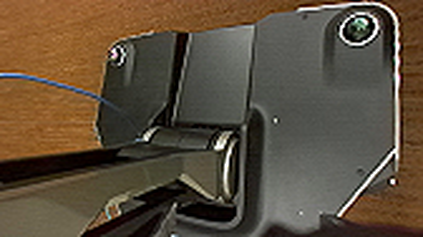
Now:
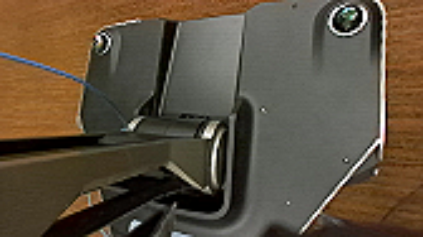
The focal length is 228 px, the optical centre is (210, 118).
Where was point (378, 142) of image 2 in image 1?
[394, 152]
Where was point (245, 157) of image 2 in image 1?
[257, 167]
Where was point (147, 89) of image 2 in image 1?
[160, 100]
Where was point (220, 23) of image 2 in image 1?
[230, 35]
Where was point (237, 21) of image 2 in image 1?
[248, 31]
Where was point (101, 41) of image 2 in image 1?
[116, 54]
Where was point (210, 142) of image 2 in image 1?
[222, 153]
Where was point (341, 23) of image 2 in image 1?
[352, 34]
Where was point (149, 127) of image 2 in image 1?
[164, 138]
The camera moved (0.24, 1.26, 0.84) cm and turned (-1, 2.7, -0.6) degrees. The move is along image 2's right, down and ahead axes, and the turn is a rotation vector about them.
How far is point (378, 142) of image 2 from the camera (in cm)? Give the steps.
Same point in image 1: (394, 152)
Lens distortion: small
Corrected for the turn = (394, 152) rotated by (1, -2.7, 0.6) degrees = (376, 149)
Shift in y = 149 − 142 = 7 px, too small to triangulate
Depth by eye ≈ 34.2 cm
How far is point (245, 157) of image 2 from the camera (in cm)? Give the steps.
Same point in image 1: (257, 167)
Lens distortion: small
Corrected for the turn = (257, 167) rotated by (1, -2.7, 0.6) degrees = (245, 163)
Shift in y = 163 − 157 = 6 px, too small to triangulate
Depth by eye ≈ 40.1 cm
